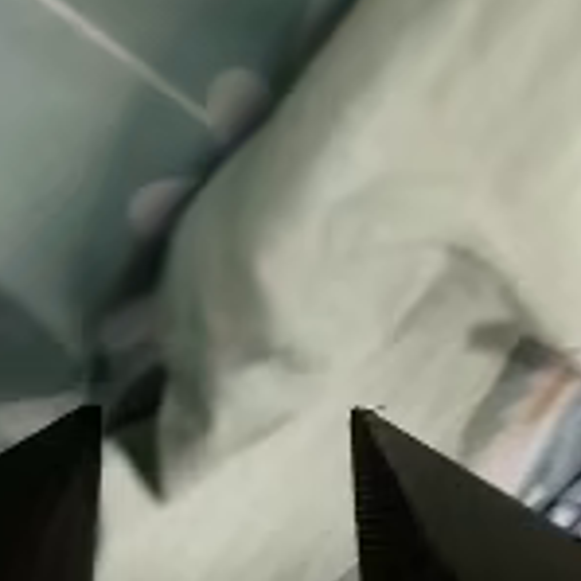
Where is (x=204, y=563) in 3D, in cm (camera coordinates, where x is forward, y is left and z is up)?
(26.5, 2.4, -7.8)

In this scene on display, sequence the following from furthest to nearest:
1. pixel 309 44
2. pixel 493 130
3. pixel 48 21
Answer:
pixel 493 130 > pixel 309 44 > pixel 48 21

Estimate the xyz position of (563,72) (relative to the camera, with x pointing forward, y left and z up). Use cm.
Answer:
(25.6, -7.3, 5.9)

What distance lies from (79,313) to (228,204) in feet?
0.117

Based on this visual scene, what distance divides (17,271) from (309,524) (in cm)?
18.9

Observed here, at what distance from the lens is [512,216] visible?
0.281 meters

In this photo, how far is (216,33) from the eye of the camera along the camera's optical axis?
0.145 m

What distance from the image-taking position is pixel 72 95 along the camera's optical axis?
5.15 inches

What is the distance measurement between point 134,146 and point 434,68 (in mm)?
85

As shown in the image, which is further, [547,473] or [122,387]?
[547,473]

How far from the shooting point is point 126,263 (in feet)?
0.530

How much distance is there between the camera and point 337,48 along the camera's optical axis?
0.172m

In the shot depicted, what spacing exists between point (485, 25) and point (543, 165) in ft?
0.259

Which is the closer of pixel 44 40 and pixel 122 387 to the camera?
pixel 44 40

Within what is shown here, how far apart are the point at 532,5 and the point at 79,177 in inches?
5.11

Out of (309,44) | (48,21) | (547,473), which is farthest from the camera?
(547,473)

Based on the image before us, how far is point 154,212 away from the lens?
0.159 m

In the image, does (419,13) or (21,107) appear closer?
(21,107)

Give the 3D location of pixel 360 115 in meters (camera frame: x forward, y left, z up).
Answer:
(0.188, -0.014, 0.035)

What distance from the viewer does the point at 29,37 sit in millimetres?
120

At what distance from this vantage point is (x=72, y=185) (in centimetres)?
14.1

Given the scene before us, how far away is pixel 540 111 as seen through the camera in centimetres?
25.8
